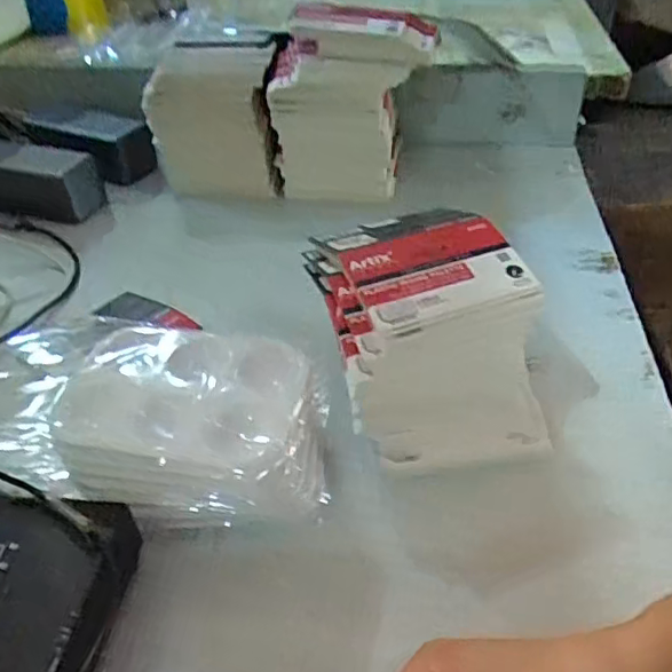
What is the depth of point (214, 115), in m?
0.612
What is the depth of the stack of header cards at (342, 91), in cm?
65.1
